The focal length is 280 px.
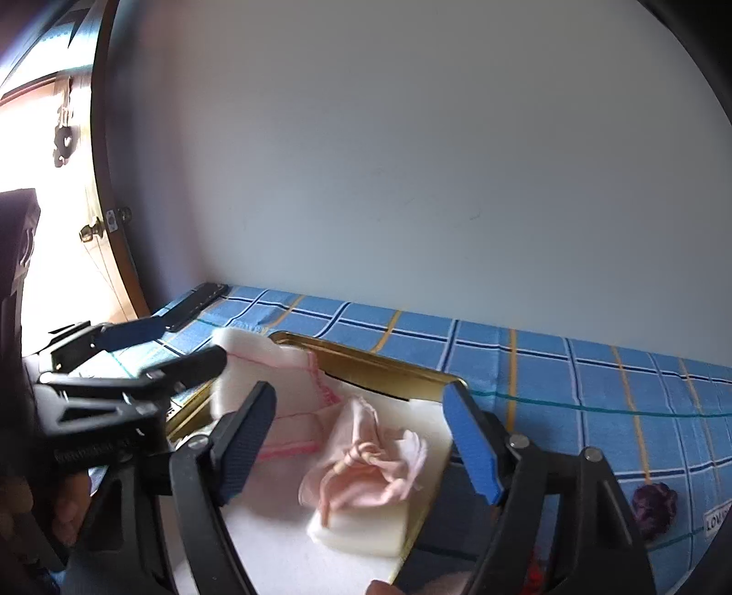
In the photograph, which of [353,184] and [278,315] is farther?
[278,315]

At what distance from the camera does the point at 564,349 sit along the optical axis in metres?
0.300

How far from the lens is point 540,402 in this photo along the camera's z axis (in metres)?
0.238

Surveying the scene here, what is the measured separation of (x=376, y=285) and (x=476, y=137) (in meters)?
0.235

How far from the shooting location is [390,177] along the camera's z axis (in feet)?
0.991

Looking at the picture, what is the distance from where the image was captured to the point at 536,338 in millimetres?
325

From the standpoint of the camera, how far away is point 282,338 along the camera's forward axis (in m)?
0.293

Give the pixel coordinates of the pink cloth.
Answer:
[366, 472]

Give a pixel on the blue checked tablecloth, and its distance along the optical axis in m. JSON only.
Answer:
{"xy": [572, 389], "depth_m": 0.243}

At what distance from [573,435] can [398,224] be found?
306 mm

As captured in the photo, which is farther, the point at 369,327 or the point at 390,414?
the point at 369,327

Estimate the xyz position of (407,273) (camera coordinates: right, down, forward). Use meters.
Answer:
(0.066, -0.051, 0.360)

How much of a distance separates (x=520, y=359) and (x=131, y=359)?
54.2 centimetres

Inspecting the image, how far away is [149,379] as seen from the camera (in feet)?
0.318

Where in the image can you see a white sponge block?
(366, 527)

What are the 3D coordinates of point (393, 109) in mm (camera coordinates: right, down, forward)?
(42, -226, 257)

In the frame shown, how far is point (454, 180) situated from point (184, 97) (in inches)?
18.07

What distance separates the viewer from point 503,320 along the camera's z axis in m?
0.344

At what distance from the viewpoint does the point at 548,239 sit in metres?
0.268

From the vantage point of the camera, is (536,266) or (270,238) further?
(270,238)
